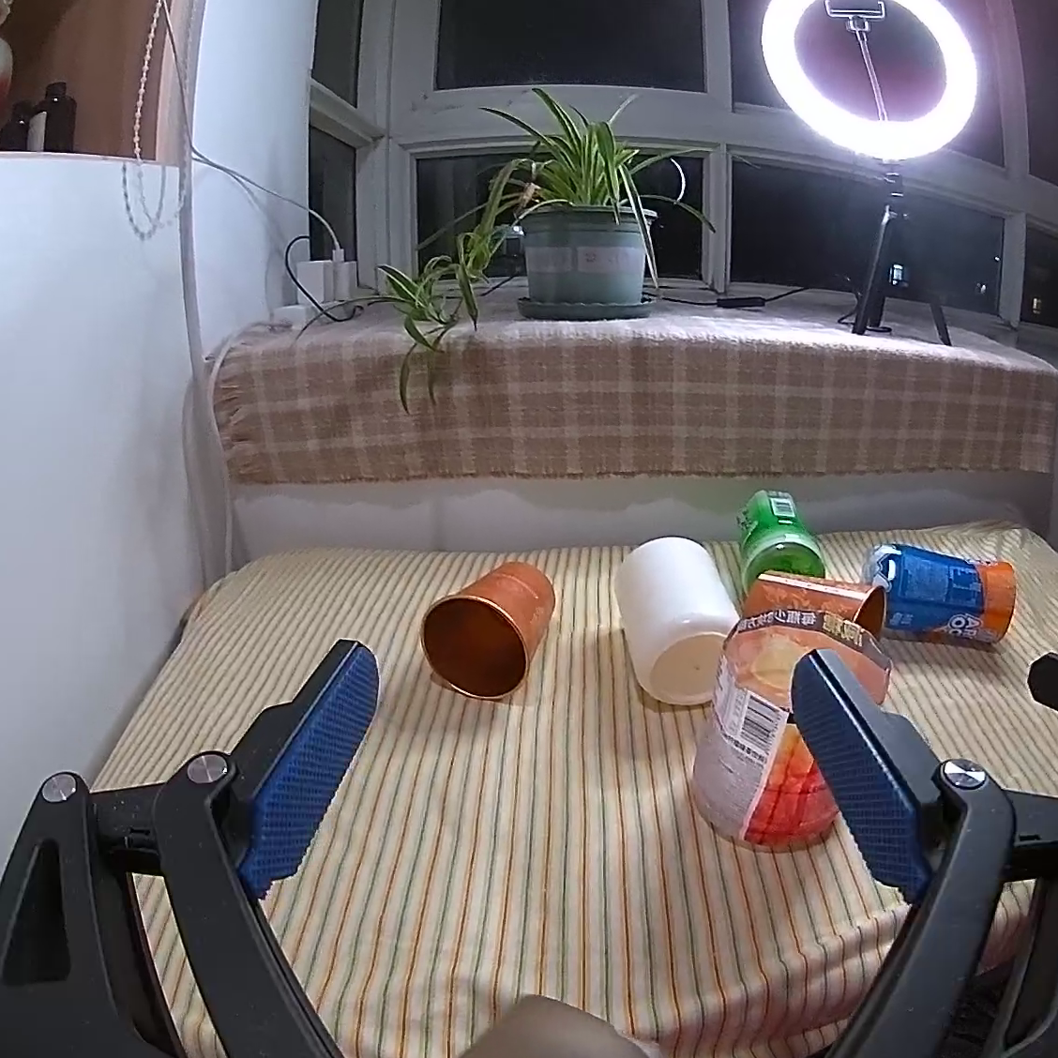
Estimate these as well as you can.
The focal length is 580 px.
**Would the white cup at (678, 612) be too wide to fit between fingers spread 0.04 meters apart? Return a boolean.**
True

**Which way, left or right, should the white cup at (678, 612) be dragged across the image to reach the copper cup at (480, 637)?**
left

